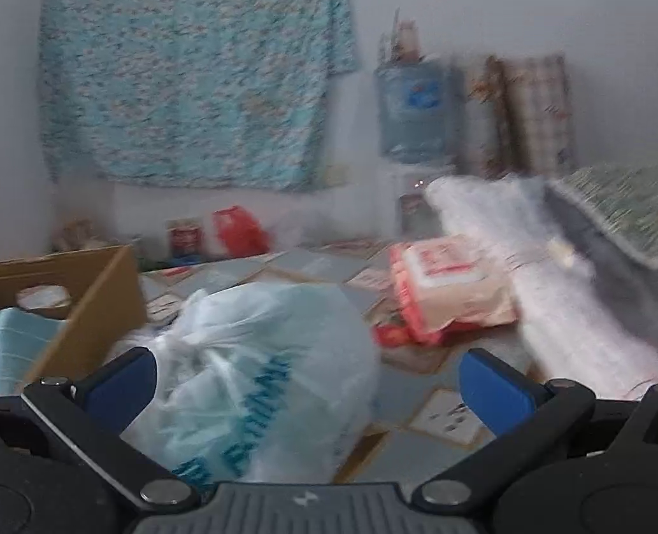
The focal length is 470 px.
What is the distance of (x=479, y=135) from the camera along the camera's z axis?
6.105 feet

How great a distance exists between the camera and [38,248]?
66.01 inches

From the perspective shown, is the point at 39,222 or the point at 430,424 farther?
the point at 39,222

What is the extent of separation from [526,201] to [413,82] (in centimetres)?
120.1

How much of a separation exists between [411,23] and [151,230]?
1436 mm

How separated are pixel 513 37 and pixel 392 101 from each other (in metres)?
0.668

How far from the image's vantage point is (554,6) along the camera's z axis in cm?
175.9

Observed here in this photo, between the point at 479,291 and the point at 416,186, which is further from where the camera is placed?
the point at 416,186

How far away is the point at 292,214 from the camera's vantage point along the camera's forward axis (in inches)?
82.01

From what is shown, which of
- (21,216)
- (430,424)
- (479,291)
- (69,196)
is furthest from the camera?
(69,196)

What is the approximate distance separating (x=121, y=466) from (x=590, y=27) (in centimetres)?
243.1

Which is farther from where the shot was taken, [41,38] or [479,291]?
[41,38]

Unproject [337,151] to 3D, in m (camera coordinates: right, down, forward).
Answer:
(0.040, -0.493, 1.999)

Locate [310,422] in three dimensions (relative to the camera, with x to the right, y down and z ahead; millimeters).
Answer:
(-12, 106, 312)

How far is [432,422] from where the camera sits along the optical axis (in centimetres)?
37.9

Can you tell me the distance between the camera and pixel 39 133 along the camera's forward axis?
1.694 metres

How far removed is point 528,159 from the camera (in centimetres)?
188.1

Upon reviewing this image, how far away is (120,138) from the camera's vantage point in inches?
72.35

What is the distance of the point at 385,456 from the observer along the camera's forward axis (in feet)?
1.148

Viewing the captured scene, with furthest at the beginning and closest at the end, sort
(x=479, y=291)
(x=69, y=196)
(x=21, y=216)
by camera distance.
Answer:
(x=69, y=196) → (x=21, y=216) → (x=479, y=291)

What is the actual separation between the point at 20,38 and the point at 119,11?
0.438m

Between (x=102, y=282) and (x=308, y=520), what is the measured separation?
17.48 inches

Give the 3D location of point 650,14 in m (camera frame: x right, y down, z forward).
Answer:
(1.662, -1.251, 1.771)
